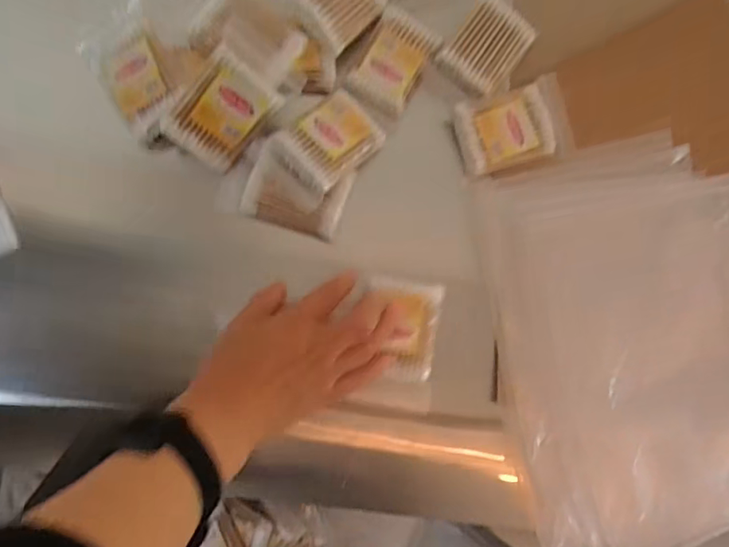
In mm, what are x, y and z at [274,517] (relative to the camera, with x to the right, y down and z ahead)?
(-99, 268, 585)

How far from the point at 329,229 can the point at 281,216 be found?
1.46 inches

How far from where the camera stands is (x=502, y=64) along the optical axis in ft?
1.44

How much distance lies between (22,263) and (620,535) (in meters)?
0.59

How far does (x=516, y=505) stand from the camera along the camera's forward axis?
16.02 inches

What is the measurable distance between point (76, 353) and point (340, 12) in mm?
443

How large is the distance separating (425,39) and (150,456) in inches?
14.08

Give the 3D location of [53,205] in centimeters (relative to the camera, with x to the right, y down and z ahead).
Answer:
(-32.5, -7.1, 56.6)

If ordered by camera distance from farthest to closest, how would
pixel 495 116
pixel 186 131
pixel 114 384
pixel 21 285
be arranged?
pixel 114 384, pixel 21 285, pixel 495 116, pixel 186 131

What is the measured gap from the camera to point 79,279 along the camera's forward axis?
59.0cm

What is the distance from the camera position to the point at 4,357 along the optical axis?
0.51m

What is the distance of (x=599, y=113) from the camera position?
2.086 feet

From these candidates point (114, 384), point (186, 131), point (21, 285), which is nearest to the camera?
point (186, 131)

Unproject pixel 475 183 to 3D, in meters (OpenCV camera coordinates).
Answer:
(0.091, -0.073, 0.441)

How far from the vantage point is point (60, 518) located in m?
0.21

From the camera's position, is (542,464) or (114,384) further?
(114,384)

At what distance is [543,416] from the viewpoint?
409 mm

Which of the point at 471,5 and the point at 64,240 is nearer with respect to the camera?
the point at 471,5

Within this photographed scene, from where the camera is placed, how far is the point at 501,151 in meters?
0.43

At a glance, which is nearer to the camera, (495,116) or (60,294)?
(495,116)

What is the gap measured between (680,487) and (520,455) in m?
0.14

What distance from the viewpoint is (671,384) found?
430 mm

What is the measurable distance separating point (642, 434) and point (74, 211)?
592 millimetres
